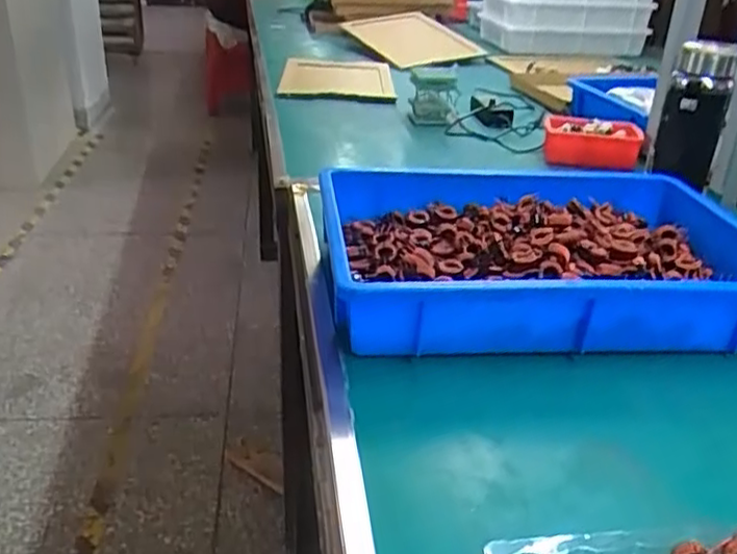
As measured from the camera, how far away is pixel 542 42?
2.321m

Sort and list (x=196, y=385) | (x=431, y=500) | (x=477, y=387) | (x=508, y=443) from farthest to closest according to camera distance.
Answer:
(x=196, y=385)
(x=477, y=387)
(x=508, y=443)
(x=431, y=500)

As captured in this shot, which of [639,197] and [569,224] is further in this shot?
[639,197]

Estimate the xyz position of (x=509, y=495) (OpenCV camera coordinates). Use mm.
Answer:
(96, 148, 473)

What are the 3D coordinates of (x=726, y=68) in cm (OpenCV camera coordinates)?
(44.5, -26.0, 86.7)

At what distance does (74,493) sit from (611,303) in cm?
113.8

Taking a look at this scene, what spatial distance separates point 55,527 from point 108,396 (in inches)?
13.43

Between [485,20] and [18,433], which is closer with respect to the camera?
[18,433]

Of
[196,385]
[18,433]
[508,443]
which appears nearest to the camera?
[508,443]

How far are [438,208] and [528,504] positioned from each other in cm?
42.1

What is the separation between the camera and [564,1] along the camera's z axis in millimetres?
2402

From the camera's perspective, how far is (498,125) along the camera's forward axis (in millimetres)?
1452

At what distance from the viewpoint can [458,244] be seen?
29.54 inches

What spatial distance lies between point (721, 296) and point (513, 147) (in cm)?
75.9

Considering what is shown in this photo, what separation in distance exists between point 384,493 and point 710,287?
0.346 m

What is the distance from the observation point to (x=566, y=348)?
63.0cm

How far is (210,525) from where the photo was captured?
1.330 metres

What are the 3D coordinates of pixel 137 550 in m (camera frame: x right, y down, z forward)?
(-0.418, 0.495, 1.262)

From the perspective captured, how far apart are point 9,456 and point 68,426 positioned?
0.416ft

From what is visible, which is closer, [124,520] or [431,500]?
[431,500]

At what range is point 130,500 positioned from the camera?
1.375 meters

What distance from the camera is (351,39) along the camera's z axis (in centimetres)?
231.4

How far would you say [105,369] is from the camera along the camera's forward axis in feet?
5.240
